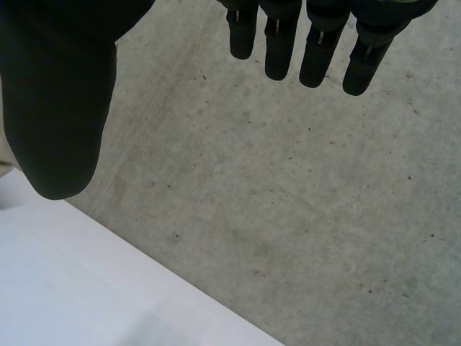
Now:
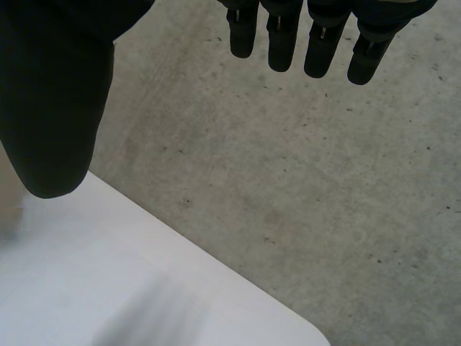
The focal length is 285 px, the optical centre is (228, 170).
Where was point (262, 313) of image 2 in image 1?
out of view
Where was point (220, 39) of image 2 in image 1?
[204, 77]
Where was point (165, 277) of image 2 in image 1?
[153, 319]
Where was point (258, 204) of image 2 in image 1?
[248, 237]
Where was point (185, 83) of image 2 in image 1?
[172, 120]
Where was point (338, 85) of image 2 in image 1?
[320, 120]
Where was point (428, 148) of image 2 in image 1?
[409, 177]
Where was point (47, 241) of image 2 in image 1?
[30, 289]
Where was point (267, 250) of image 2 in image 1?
[258, 284]
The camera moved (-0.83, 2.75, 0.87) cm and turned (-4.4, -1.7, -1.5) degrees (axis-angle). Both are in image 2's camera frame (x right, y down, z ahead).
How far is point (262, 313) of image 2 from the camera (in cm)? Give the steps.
In image 1: out of view, so can't triangulate
Depth by eye ≈ 56.8 cm
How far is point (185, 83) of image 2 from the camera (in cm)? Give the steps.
In image 1: (172, 120)
Lens distortion: small
Without the rotation = (172, 120) rotated by (4.4, 1.7, 1.5) degrees = (182, 96)
Shift in y = 96 - 83 = 13 px
Pixels from centre = 96 - 170 = -74 px
Depth = (focal length × move down - pixels from centre × move ahead) / shift = (285 × 2.75 - (-74) × 0.87) / 13 = (783.75 - (-64.38)) / 13 = 848.13 / 13 = 65.2 cm
